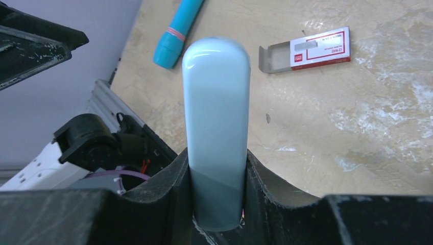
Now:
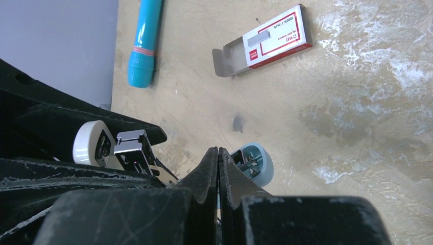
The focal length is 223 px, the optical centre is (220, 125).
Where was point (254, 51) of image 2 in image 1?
[299, 55]
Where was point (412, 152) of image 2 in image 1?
[419, 151]
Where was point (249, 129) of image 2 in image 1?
[277, 121]
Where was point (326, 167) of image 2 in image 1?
[345, 158]
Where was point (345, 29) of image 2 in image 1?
[380, 53]
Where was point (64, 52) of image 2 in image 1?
[79, 16]
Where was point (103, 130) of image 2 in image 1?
moved
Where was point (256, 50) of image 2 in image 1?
[301, 54]
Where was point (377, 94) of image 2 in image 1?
[398, 105]
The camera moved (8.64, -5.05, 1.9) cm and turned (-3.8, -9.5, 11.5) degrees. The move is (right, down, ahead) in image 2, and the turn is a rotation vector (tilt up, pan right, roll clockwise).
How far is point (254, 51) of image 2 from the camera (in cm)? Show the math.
In image 1: (299, 55)
Lens distortion: small
Without the rotation = (299, 55) rotated by (3.8, 9.5, -11.5) degrees = (327, 13)
Parallax in x = 327 − 254 = 73 px
Pixels from centre = 327 − 220 = 107 px
Depth = (focal length × move right − pixels from centre × move ahead) / parallax = (223 × 8.64 − 107 × 1.9) / 73 = (1926.72 − 203.3) / 73 = 1723.42 / 73 = 23.6 cm
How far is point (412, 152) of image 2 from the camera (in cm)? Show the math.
In image 1: (419, 151)
Lens distortion: small
Without the rotation = (419, 151) rotated by (3.8, 9.5, -11.5) degrees = (498, 88)
Parallax in x = 498 − 412 = 86 px
Pixels from centre = 498 − 220 = 278 px
Depth = (focal length × move right − pixels from centre × move ahead) / parallax = (223 × 8.64 − 278 × 1.9) / 86 = (1926.72 − 528.2) / 86 = 1398.52 / 86 = 16.3 cm
